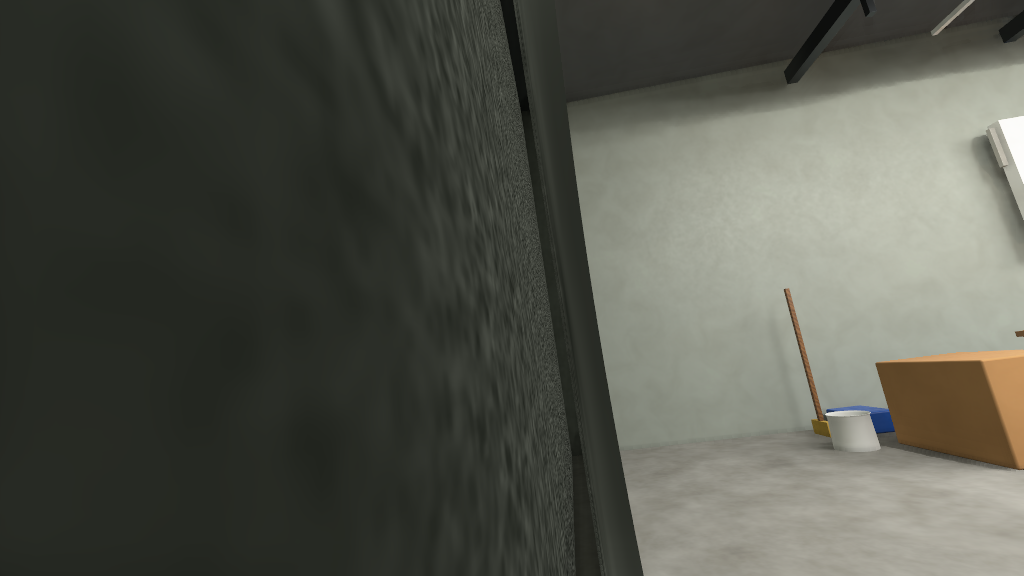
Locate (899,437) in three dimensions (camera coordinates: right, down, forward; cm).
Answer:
(323.8, 124.9, 358.9)

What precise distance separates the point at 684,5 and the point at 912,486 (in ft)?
14.727

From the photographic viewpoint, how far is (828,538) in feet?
6.855

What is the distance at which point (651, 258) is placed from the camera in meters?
5.169

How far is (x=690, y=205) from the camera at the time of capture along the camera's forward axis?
205.77 inches

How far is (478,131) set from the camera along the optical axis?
0.949m

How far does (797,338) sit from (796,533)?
2.834 m

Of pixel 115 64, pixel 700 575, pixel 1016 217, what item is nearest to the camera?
pixel 115 64

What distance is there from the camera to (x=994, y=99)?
4993mm

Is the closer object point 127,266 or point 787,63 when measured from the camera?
point 127,266

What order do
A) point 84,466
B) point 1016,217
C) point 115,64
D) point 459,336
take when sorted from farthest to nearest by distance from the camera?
point 1016,217 → point 459,336 → point 115,64 → point 84,466

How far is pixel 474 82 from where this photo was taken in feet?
3.329

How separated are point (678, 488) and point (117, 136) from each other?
3.675 meters

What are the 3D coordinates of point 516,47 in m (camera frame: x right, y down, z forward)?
(0.048, -2.590, 4.626)

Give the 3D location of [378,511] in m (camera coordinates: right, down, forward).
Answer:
(-0.076, 0.127, 0.243)

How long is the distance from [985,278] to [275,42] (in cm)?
688.3

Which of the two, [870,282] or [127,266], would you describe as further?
[870,282]

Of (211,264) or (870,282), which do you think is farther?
(870,282)

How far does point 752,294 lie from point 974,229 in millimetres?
2477

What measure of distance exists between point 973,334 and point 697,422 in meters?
3.032

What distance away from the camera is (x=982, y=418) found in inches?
111.37

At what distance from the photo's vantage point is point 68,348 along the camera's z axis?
0.341 feet

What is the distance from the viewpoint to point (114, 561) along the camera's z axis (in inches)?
4.21
